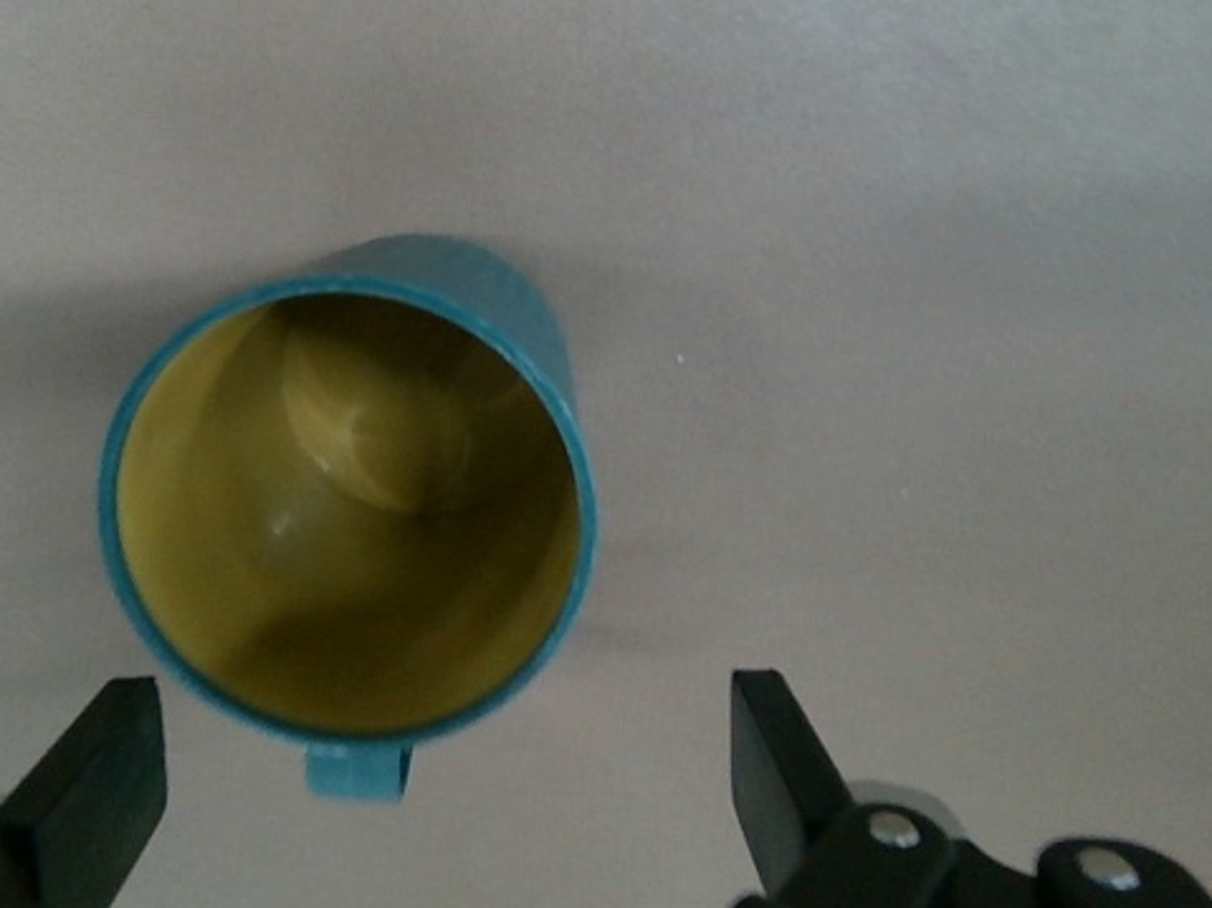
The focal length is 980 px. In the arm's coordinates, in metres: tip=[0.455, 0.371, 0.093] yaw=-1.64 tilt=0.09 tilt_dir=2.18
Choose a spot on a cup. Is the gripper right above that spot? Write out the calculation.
Cup: pixel (350, 494)
Spot straight below the gripper: (483, 539)
Offset right in the image ≈ -0.034 m
Offset up in the image ≈ 0.006 m
Image right, in the arm's axes = (cos(yaw), sin(yaw)) = (cos(-1.64), sin(-1.64)) = (-0.069, -0.998)
Image up, in the arm's axes = (-sin(yaw), cos(yaw)) = (0.998, -0.069)
Move = offset right × image right + offset up × image up = -0.034 × (-0.069, -0.998) + 0.006 × (0.998, -0.069) = (0.008, 0.034) m
New position = tip + move = (0.455, 0.371) + (0.008, 0.034) = (0.463, 0.405) m
Length of the move = √(0.008² + 0.034²) = 0.035 m
Lined up (within 0.02 m)? 0.035 ≥ 0.02, so no
